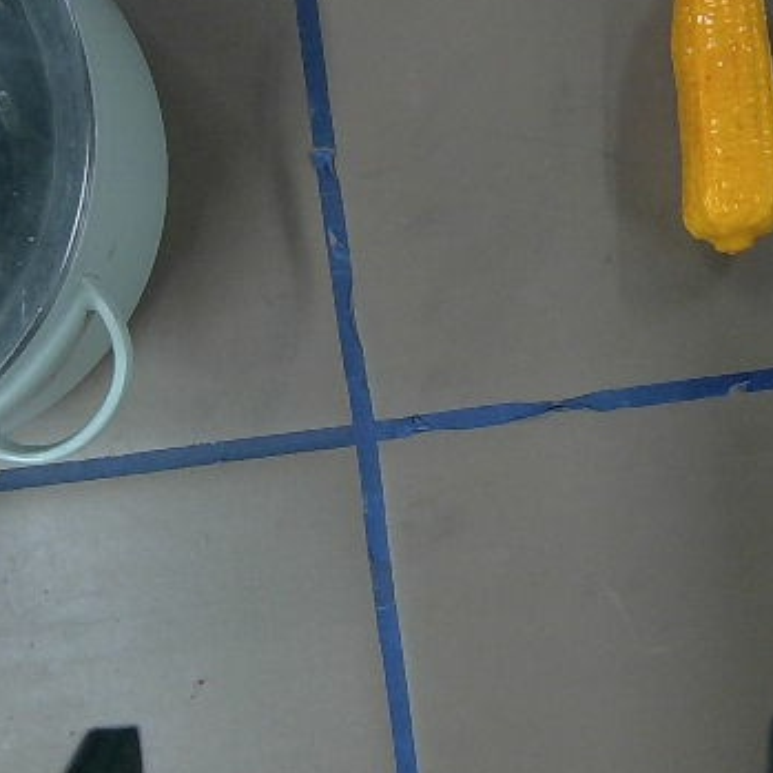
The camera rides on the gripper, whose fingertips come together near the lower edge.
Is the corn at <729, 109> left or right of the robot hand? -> right
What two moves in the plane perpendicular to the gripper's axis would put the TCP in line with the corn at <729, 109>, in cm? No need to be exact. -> right 14 cm, up 14 cm
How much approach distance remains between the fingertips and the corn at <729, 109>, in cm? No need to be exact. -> around 30 cm
